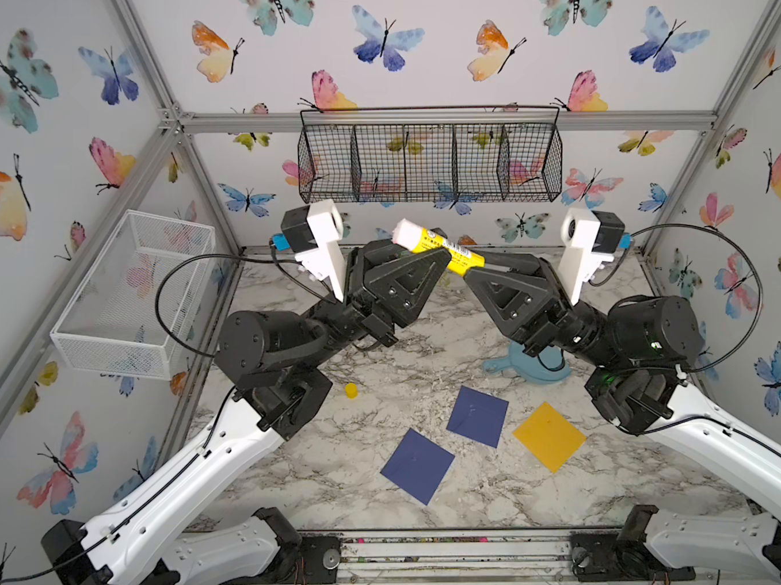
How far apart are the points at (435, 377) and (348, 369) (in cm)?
20.2
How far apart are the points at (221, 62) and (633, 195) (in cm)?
102.0
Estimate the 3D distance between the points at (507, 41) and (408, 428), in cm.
80.6
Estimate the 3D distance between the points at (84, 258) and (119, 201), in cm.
14.6
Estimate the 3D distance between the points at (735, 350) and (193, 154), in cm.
108.8
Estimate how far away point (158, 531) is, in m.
0.396
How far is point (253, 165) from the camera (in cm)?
105.8
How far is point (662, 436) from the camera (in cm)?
46.0
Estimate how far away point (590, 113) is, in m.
0.959
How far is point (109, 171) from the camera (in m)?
0.802
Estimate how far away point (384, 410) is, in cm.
93.5
